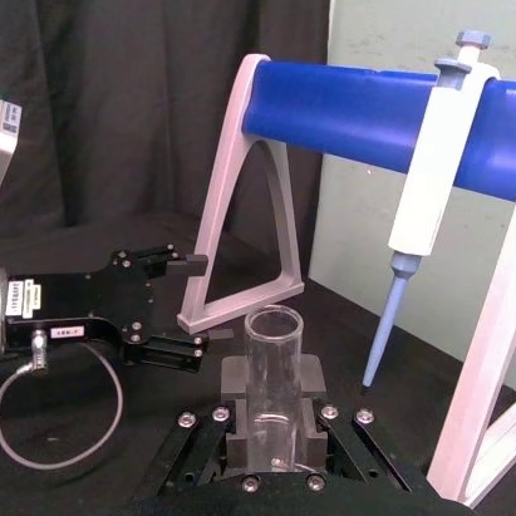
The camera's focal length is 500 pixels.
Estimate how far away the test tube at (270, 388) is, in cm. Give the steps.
Physical size: about 1.5 cm
Endpoints: (246, 388), (300, 388)
Size in the image = 300 - 246 = 54 px
Depth = focal length * physical size / size in the image = 500 * 1.5 / 54 = 13.9 cm
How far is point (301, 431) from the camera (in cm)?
13.8
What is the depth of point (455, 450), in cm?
30.7
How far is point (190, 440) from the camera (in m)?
0.13
